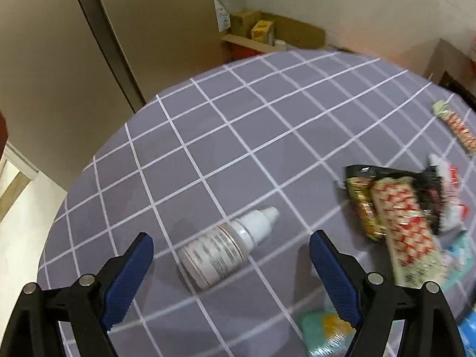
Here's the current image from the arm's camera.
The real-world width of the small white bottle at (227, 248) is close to 0.024 m.
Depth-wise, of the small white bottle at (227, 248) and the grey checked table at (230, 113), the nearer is the small white bottle.
